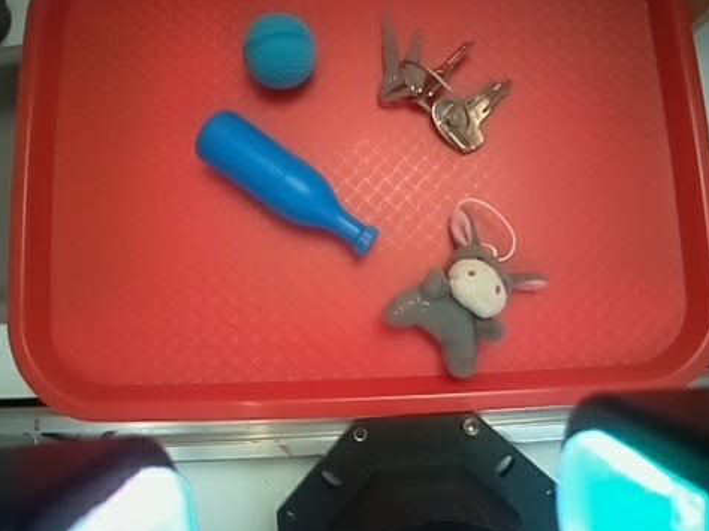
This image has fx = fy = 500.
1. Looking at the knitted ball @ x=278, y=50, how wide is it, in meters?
It measures about 0.037m.
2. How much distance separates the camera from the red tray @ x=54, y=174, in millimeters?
It's 282mm away.
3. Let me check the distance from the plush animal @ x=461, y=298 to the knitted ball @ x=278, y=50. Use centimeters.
approx 15.8cm
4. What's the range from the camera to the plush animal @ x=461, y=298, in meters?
Close to 0.238m.
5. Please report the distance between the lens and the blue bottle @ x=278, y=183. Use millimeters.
It's roughly 254mm from the lens.
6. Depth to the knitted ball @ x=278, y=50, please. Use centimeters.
That's 25.3cm.
